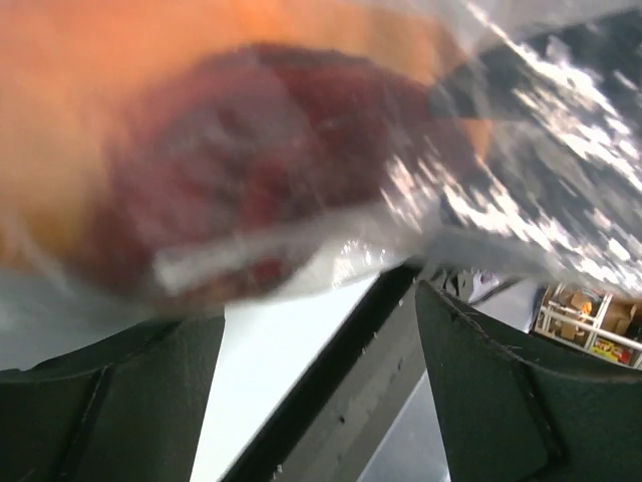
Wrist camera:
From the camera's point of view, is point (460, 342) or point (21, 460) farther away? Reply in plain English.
Point (460, 342) is further.

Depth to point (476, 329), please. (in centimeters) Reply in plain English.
I'd say 9.6 centimeters.

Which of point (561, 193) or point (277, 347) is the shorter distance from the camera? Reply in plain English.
Point (561, 193) is closer to the camera.

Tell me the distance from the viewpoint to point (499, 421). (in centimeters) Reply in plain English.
It's roughly 8.0 centimeters from the lens.

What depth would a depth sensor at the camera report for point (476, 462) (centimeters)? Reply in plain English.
Looks like 9.2 centimeters.

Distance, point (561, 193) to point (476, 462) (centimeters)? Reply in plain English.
~7.4 centimeters

